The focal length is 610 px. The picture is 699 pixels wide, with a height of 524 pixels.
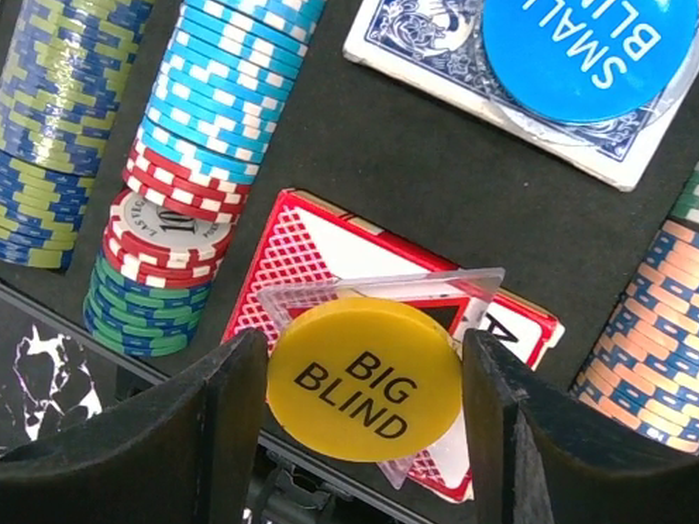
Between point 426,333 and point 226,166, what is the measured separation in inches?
3.27

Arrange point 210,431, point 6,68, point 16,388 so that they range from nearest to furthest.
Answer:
point 210,431
point 6,68
point 16,388

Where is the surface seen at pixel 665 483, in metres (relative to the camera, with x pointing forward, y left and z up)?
(0.041, -0.022, -0.016)

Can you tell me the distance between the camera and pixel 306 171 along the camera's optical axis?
189 mm

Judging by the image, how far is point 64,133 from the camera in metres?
0.197

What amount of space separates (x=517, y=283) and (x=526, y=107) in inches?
2.08

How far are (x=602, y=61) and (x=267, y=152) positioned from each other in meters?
0.100

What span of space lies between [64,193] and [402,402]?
0.132 metres

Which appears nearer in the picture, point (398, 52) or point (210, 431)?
point (210, 431)

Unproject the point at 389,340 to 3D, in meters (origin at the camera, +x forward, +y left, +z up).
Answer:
(0.141, -0.010, -0.018)

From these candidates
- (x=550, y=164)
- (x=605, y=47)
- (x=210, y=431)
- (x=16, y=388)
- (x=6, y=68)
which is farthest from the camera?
(x=16, y=388)

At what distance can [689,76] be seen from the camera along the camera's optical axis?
15.1cm

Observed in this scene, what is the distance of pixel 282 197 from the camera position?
183mm

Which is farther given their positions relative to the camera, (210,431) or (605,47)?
(605,47)

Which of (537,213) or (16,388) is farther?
(16,388)

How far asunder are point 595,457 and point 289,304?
0.122 meters

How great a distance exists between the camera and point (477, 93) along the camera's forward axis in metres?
0.166

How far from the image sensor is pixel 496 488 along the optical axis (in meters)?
0.095

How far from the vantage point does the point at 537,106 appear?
14.8 cm

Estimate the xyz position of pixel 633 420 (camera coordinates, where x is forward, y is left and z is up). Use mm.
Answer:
(159, -77, -43)

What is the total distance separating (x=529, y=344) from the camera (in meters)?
0.170

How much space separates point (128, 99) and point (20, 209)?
49 mm

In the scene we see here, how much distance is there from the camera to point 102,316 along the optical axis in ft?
0.659
